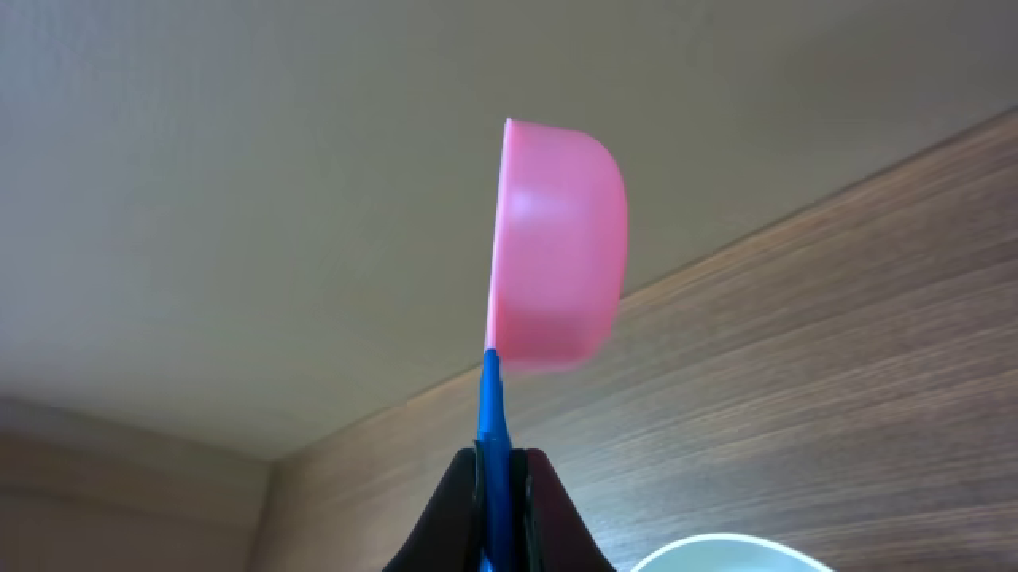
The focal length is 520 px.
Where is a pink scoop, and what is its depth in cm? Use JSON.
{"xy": [560, 220], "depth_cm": 12.9}
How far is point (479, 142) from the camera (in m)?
0.36
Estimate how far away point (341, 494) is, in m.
0.70
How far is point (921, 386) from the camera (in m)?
0.32
